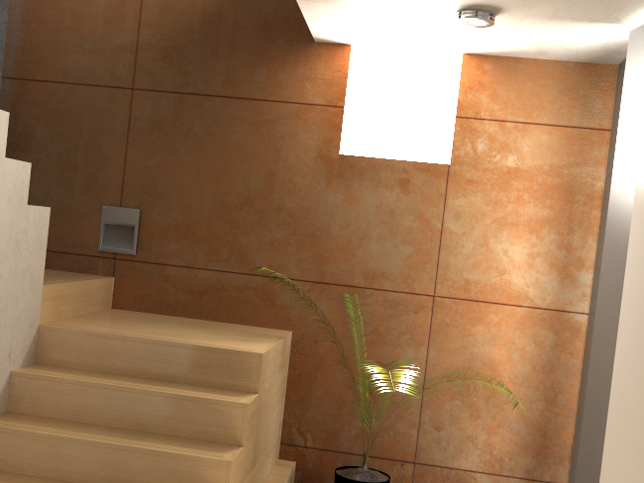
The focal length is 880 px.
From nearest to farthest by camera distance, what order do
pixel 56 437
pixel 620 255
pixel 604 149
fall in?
pixel 56 437 < pixel 620 255 < pixel 604 149

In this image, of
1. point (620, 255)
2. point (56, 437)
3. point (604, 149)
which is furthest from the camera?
point (604, 149)

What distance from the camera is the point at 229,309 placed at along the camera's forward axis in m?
4.89

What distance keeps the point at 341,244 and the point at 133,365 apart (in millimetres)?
1431

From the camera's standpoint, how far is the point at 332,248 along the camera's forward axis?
4.84 m

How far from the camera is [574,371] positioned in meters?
4.72

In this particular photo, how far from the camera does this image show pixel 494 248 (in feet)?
15.6

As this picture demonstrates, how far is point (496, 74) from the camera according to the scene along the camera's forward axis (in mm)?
4759

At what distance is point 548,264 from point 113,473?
2.54 meters

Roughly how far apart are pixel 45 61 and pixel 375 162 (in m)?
1.99

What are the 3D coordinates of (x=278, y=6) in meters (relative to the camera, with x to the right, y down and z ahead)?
(-0.24, -1.30, 4.87)

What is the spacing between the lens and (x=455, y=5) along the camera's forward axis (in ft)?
12.7

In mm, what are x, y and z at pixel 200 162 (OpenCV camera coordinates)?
(-682, -442, 4910)

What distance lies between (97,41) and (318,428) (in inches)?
99.1

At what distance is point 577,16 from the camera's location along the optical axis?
3.85 meters

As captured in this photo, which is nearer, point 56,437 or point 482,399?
point 56,437

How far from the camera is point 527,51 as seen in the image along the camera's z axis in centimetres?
461

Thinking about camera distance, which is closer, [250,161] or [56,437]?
[56,437]

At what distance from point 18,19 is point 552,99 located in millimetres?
3030

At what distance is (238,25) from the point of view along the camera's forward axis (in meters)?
4.89

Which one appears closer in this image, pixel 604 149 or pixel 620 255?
pixel 620 255

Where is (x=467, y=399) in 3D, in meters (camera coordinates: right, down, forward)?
(0.78, 0.85, 4.77)

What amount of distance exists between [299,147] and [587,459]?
219 centimetres
